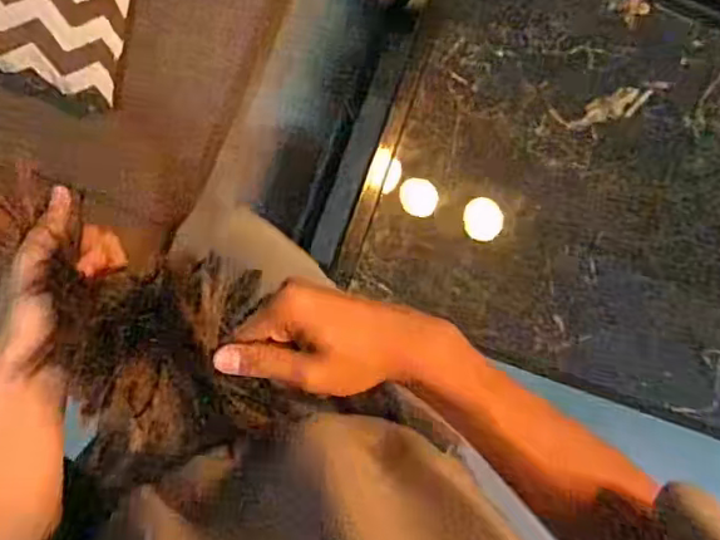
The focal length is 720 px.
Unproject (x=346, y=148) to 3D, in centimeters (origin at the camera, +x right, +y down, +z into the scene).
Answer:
(-3.0, -26.3, 153.0)

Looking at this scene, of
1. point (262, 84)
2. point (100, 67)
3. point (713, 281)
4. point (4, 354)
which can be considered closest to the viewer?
point (4, 354)

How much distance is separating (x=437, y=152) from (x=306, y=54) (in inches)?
21.88

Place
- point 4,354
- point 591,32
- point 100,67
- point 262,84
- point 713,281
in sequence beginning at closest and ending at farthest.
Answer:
point 4,354 → point 100,67 → point 591,32 → point 713,281 → point 262,84

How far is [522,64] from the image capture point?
1122 millimetres

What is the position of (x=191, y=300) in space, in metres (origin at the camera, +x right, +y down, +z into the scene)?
(-0.113, 0.020, 0.476)

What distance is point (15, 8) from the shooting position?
87.4 centimetres

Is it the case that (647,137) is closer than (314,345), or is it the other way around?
(314,345)

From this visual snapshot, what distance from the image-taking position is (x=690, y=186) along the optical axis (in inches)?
44.81

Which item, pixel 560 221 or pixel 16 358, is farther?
pixel 560 221

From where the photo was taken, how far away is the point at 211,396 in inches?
18.98

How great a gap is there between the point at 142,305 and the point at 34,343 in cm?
6.9

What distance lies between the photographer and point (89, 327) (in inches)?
18.07

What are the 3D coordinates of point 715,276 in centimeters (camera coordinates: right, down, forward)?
(58.2, 0.6, 123.8)

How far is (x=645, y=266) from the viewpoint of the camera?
1.24 metres

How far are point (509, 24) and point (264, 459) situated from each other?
841mm

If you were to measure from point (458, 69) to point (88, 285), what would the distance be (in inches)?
31.05

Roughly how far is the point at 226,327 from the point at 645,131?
905mm

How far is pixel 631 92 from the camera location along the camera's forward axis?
1108mm

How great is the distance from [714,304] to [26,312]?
3.716ft

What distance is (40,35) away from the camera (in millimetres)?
883

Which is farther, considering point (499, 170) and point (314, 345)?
point (499, 170)

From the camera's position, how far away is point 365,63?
4.966 ft
